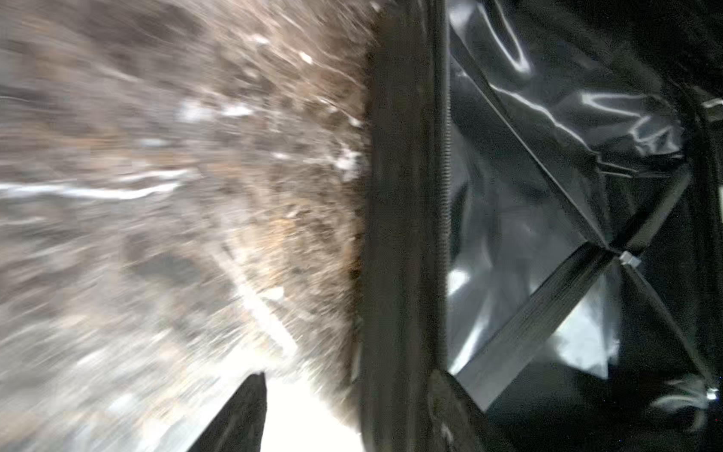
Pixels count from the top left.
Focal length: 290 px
Which is the closer of the two, the surface at (260,96) or the surface at (75,415)?
Answer: the surface at (75,415)
From where this photo was taken, how far away is the surface at (179,60)?
Answer: about 18.2 cm
How far from the camera would you say the surface at (97,238) is?
Answer: about 15.5 cm
The surface at (97,88) — depth?
Answer: about 16.0 cm
Measure how far the surface at (138,176) and the surface at (179,60) are from each other.
Answer: about 7.7 cm
Which is the closer of the two, the surface at (138,176) or the surface at (311,435)?
Answer: the surface at (138,176)
How far is the surface at (75,415) from the surface at (97,88)?
Answer: about 17.1 cm
Estimate the real-world distance between the surface at (311,435) and the surface at (260,96).
Answer: about 23.2 cm
